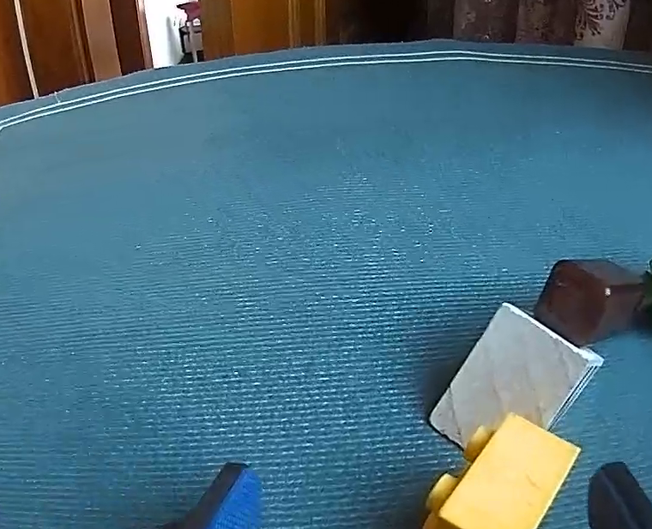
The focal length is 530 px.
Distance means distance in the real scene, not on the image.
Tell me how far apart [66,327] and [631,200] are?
10.11 inches

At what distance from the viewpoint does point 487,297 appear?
0.180m

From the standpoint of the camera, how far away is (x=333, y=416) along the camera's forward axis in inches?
5.84

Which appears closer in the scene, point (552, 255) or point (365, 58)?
point (552, 255)

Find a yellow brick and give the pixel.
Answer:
(502,501)

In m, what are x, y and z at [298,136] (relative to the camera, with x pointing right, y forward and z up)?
(-0.017, 0.284, 0.070)

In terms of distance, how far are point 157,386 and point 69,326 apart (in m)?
0.054

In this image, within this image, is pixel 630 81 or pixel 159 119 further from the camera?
pixel 630 81

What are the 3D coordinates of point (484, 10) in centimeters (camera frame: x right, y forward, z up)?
(17.1, 55.4, 30.6)

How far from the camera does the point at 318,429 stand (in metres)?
0.146

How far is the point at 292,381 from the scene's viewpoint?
0.159 metres

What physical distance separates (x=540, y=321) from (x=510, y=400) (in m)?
0.024

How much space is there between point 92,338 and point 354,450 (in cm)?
10.7

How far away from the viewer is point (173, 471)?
138mm

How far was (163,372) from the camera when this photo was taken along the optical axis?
167 mm

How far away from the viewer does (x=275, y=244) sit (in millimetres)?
212

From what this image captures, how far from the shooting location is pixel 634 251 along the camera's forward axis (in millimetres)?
195

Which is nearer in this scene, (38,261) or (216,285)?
(216,285)
